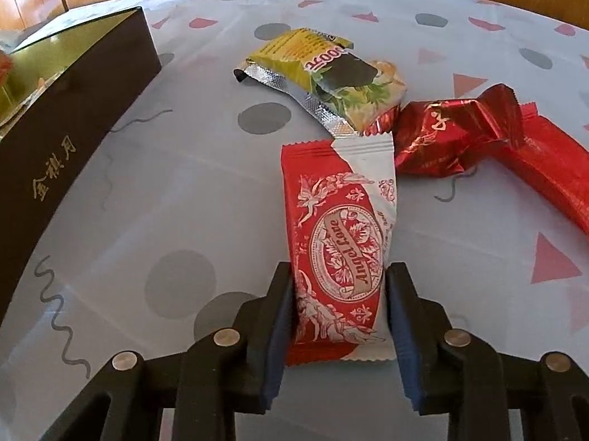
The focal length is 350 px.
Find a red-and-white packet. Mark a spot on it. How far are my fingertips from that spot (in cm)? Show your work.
Where the fingertips would meet: at (344, 276), depth ≈ 12.9 cm
Red-and-white packet: at (340, 191), depth ≈ 12.9 cm
Forward = object depth - fingertip depth = 12.9 - 12.9 = 0.0 cm
Right of the fingertips ≈ -0.1 cm
Down from the fingertips ≈ -3.3 cm
Straight-line distance = √(forward² + right² + down²) = √(0.0² + (-0.1)² + (-3.3)²) = 3.3 cm
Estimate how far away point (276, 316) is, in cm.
8.6
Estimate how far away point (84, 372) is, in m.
0.09
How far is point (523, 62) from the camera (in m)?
0.24
